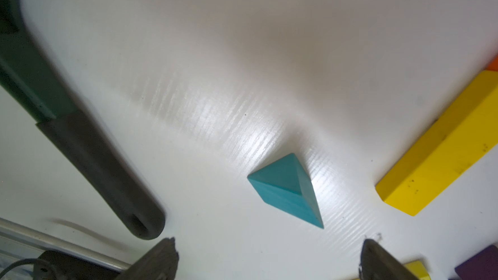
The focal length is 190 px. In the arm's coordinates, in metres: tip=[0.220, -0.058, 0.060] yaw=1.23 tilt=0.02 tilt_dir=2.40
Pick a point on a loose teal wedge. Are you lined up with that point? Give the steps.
Loose teal wedge: pixel (286, 191)
Where the gripper would land: (267, 195)
Gap right in the picture ~ 0.011 m
Gap up in the picture ~ 0.013 m
Picture right, in the arm's axes = (cos(yaw), sin(yaw)) = (cos(1.23), sin(1.23)) = (0.334, 0.942)
Picture up, in the arm's axes = (-sin(yaw), cos(yaw)) = (-0.942, 0.334)
Move = gap right * picture right + gap up * picture up = 0.011 * (0.334, 0.942) + 0.013 * (-0.942, 0.334) = (-0.009, 0.015) m
Target = tip + move = (0.220, -0.058) + (-0.009, 0.015) = (0.211, -0.043) m
Distance to move = sqrt((-0.009)**2 + 0.015**2) = 0.017 m
Lined up (within 0.02 m)? 0.017 < 0.02, so yes
